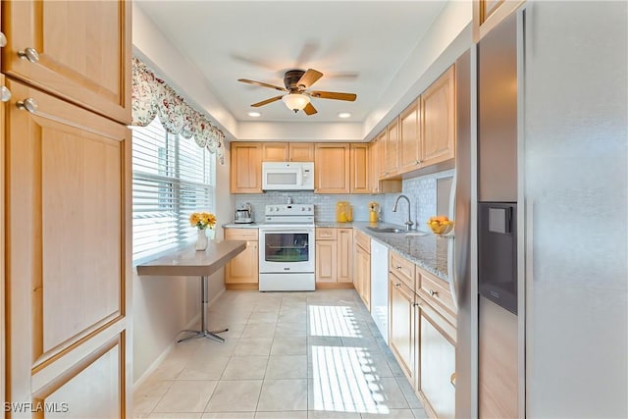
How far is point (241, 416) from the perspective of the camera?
163 centimetres

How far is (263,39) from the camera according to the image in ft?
6.61

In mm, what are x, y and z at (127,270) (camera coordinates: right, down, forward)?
(-651, 212, 1009)

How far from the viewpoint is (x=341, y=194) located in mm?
4621

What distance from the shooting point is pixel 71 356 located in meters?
0.75

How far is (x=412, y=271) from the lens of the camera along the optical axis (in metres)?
1.72

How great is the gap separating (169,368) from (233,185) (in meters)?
2.65

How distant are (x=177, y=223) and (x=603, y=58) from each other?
284cm

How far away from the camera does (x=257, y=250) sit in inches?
158

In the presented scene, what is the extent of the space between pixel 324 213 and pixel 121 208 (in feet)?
12.3

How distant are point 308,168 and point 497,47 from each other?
3.46 metres

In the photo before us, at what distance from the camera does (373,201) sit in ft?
15.1

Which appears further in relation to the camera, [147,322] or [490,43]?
[147,322]

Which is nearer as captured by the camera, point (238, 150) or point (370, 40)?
point (370, 40)

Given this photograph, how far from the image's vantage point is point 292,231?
13.0 ft

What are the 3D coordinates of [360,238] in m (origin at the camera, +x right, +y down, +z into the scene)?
(0.57, 0.36, 3.54)

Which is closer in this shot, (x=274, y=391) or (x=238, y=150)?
(x=274, y=391)

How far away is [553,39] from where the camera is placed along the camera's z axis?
61 centimetres

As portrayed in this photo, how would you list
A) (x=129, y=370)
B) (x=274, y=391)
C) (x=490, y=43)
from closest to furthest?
(x=490, y=43), (x=129, y=370), (x=274, y=391)

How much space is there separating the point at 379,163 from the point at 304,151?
1157mm

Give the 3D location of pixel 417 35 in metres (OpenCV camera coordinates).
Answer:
(0.70, -1.17, 1.96)

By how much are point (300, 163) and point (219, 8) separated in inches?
101

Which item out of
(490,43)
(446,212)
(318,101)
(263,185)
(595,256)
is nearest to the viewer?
(595,256)
